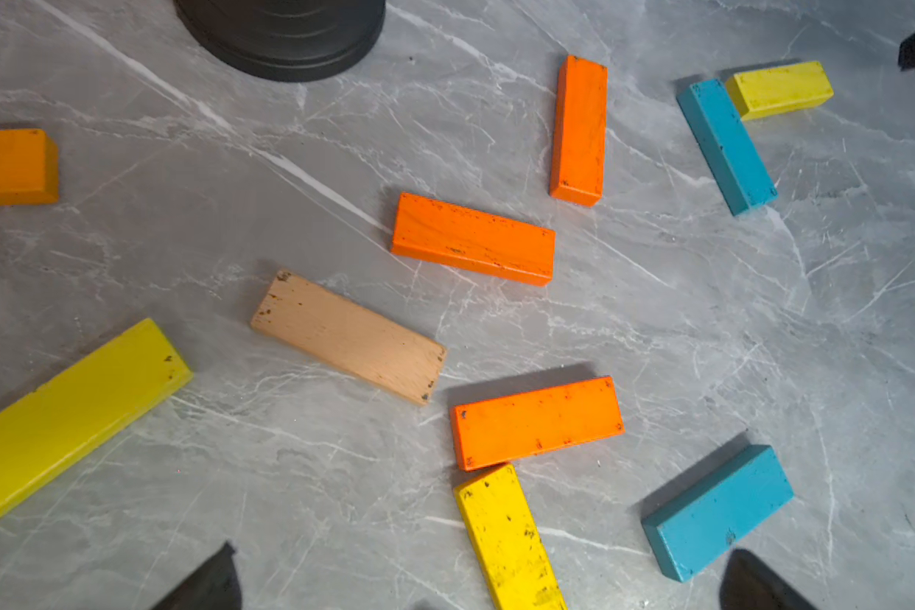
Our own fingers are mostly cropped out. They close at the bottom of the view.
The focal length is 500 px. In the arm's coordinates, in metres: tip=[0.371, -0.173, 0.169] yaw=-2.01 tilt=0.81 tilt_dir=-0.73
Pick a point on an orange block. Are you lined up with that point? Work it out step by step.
Orange block: at (443, 234)
Spot straight below the gripper: (393, 509)
Offset right in the picture: about 0.018 m
Offset up in the picture: about 0.128 m
Picture right, in the arm's axes = (cos(yaw), sin(yaw)) = (cos(-2.01), sin(-2.01)) = (-0.425, -0.905)
Picture up, in the arm's axes = (-sin(yaw), cos(yaw)) = (0.905, -0.425)
Move = offset right * picture right + offset up * picture up = 0.018 * (-0.425, -0.905) + 0.128 * (0.905, -0.425) = (0.108, -0.071) m
New position = tip + move = (0.371, -0.173) + (0.108, -0.071) = (0.479, -0.244) m
Distance to move = sqrt(0.108^2 + (-0.071)^2) = 0.129 m
Lined up (within 0.02 m)? 0.129 >= 0.02, so no
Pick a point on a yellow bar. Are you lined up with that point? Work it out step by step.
Yellow bar: at (16, 451)
Spot straight below the gripper: (393, 509)
Offset right in the picture: about -0.146 m
Offset up in the picture: about 0.024 m
Picture right, in the arm's axes = (cos(yaw), sin(yaw)) = (cos(-2.01), sin(-2.01)) = (-0.425, -0.905)
Picture up, in the arm's axes = (-sin(yaw), cos(yaw)) = (0.905, -0.425)
Move = offset right * picture right + offset up * picture up = -0.146 * (-0.425, -0.905) + 0.024 * (0.905, -0.425) = (0.084, 0.122) m
New position = tip + move = (0.371, -0.173) + (0.084, 0.122) = (0.455, -0.051) m
Distance to move = sqrt(0.084^2 + 0.122^2) = 0.148 m
Lined up (within 0.02 m)? 0.148 >= 0.02, so no
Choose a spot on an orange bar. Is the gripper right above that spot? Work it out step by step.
Orange bar: at (581, 111)
Spot straight below the gripper: (393, 509)
Offset right in the picture: about 0.103 m
Offset up in the picture: about 0.214 m
Picture right, in the arm's axes = (cos(yaw), sin(yaw)) = (cos(-2.01), sin(-2.01)) = (-0.425, -0.905)
Picture up, in the arm's axes = (-sin(yaw), cos(yaw)) = (0.905, -0.425)
Move = offset right * picture right + offset up * picture up = 0.103 * (-0.425, -0.905) + 0.214 * (0.905, -0.425) = (0.150, -0.184) m
New position = tip + move = (0.371, -0.173) + (0.150, -0.184) = (0.521, -0.357) m
Distance to move = sqrt(0.150^2 + (-0.184)^2) = 0.237 m
Lined up (within 0.02 m)? 0.237 >= 0.02, so no
